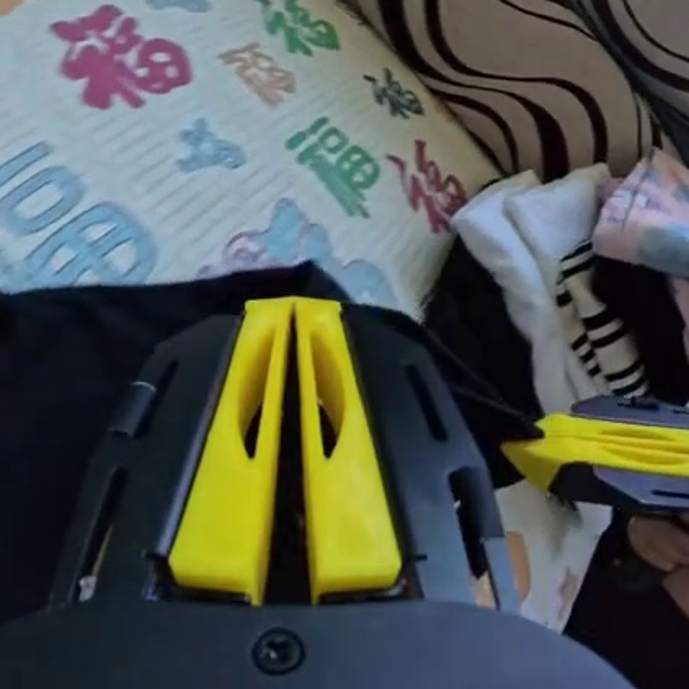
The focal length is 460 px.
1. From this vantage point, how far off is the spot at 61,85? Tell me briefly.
Roughly 26.2 centimetres from the viewpoint.
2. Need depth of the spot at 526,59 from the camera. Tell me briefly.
The camera is 45.9 centimetres from the spot at 526,59.
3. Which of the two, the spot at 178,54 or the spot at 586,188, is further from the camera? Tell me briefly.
I'd go with the spot at 586,188.
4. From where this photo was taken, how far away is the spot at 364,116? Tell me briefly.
The depth is 44.4 centimetres.
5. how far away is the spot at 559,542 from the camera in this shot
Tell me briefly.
Roughly 45.0 centimetres from the viewpoint.
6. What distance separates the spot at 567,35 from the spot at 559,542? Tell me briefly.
roughly 57.1 centimetres
